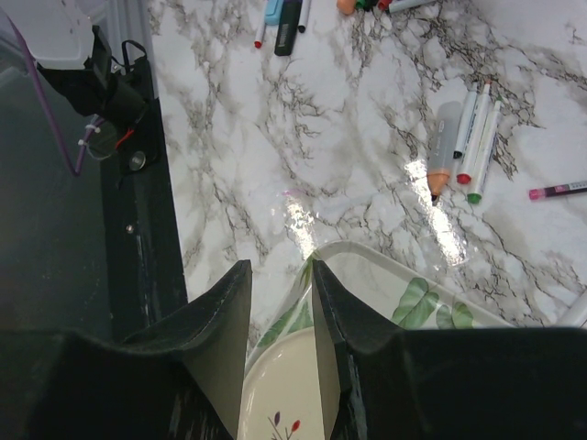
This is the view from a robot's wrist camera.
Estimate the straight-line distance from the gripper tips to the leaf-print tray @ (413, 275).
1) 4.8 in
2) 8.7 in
2)
